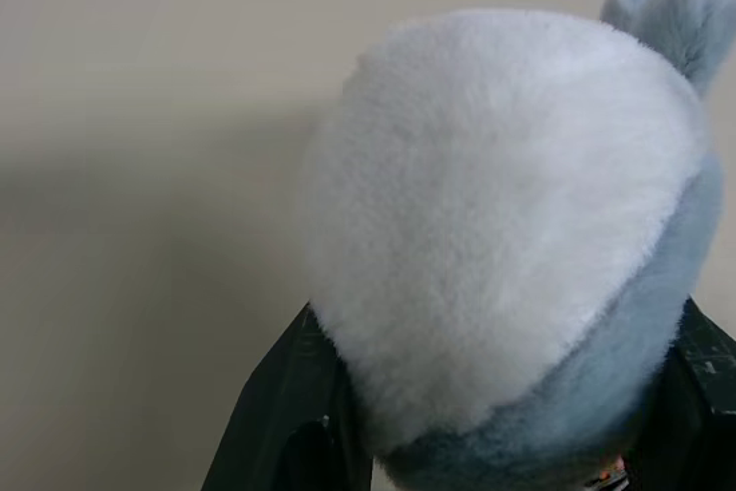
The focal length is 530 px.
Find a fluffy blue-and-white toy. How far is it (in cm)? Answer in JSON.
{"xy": [517, 225], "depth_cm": 6.0}
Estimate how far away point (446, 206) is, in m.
0.062
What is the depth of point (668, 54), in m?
0.089
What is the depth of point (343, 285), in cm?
6.8
